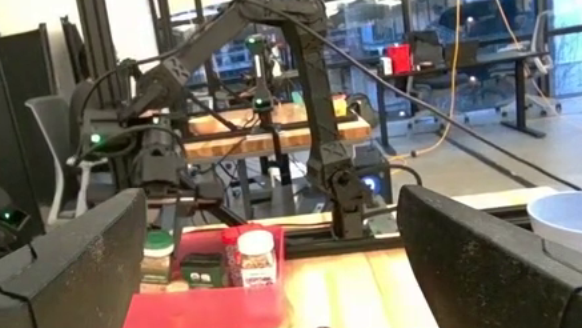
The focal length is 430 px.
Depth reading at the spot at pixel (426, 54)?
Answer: 4.21 m
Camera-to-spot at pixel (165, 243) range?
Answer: 0.56 m
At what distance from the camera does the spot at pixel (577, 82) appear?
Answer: 4.73 m
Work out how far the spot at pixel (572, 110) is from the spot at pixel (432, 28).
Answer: 1.71 m
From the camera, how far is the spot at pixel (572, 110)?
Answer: 4.79 m
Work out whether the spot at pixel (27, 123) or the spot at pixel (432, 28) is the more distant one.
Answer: the spot at pixel (432, 28)
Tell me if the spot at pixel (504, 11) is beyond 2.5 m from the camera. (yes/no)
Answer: yes
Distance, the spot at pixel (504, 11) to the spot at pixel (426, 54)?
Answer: 1.03 m
